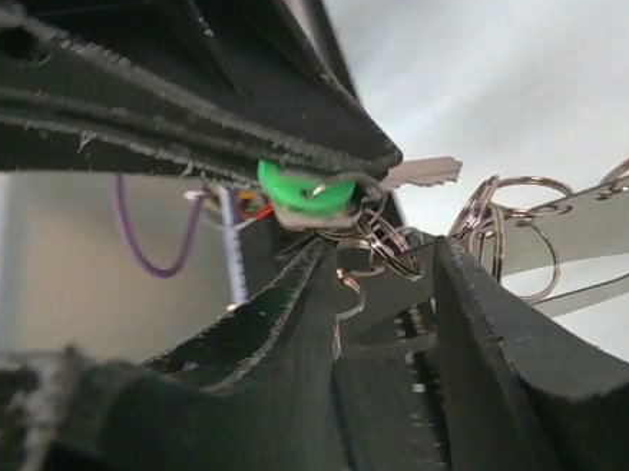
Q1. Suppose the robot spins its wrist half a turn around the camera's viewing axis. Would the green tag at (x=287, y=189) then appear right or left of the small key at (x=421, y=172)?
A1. right

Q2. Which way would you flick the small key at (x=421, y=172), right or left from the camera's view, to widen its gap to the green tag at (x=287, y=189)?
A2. right

